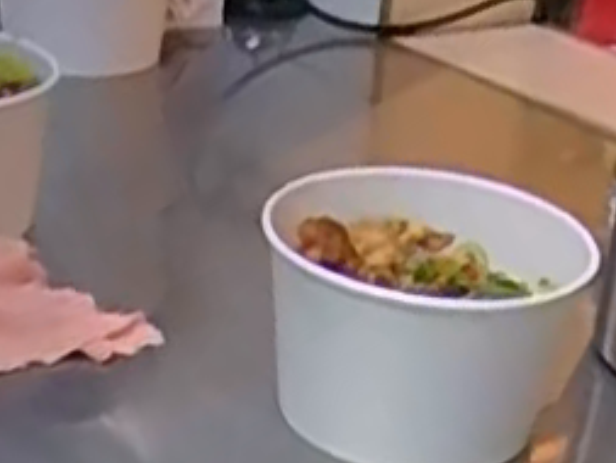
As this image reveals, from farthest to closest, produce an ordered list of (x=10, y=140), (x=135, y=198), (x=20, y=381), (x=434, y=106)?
(x=434, y=106) → (x=135, y=198) → (x=10, y=140) → (x=20, y=381)

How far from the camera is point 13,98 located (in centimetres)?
69.4

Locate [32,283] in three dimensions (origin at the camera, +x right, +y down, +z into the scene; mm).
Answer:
(-131, 25, 664)

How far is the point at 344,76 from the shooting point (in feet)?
3.81

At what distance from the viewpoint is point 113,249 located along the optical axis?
0.83 metres

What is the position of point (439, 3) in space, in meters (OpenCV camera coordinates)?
(0.108, -0.187, 1.152)

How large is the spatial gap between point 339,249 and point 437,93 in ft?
1.75

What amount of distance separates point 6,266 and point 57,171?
0.09m

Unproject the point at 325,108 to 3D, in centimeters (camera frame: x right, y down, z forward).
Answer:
(1.4, -10.2, 116.2)

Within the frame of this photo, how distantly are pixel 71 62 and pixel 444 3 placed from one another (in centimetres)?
32.1

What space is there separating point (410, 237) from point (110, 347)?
0.472ft

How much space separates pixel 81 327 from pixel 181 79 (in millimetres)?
505

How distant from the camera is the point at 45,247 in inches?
31.11

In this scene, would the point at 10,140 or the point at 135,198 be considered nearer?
the point at 10,140

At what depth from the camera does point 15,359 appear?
0.61 metres

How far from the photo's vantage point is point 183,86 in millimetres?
1119

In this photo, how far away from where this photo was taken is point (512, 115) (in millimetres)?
1097

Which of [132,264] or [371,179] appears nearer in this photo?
[371,179]

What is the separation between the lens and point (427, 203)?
0.66 m

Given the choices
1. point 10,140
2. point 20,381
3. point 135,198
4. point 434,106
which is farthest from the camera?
point 434,106

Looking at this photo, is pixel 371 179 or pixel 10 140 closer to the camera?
pixel 371 179

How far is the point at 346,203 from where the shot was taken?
2.073 feet

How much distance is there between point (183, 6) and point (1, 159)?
0.36 metres
